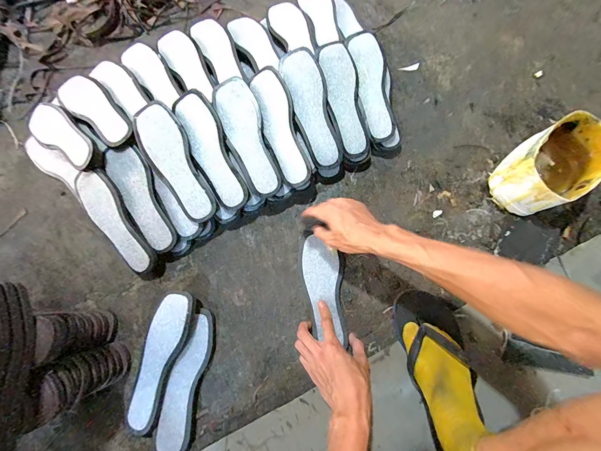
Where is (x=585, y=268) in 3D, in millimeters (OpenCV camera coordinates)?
(550, 84, 537)

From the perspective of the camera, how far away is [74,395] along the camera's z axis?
41.0cm

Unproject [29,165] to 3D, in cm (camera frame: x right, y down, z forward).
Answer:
(-59.6, -13.3, 61.2)

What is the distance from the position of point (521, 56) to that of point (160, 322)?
3.425 ft

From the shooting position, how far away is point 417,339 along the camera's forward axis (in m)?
0.486

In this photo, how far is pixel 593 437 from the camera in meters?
0.189

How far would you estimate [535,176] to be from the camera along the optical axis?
0.498m

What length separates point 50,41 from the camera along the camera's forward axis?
686 millimetres

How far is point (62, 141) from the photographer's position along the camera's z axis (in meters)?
0.546

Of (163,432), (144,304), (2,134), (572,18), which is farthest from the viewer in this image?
(572,18)

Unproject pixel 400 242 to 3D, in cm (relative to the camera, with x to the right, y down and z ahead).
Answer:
(14.5, 2.4, 40.3)

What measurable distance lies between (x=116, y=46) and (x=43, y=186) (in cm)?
39.2

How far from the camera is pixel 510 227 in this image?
0.577 meters

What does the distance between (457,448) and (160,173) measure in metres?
0.653

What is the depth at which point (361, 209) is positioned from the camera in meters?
0.466

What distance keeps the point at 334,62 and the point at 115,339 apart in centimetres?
69.2

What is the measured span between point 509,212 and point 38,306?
0.972 m

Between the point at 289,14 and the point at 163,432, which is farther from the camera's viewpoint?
the point at 289,14

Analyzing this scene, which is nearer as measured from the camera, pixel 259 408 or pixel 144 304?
pixel 259 408

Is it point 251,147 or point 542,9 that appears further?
point 542,9

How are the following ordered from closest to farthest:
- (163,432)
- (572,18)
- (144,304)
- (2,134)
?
(163,432) < (144,304) < (2,134) < (572,18)

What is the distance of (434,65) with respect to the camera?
2.291 feet

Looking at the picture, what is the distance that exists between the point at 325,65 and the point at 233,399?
0.674 m
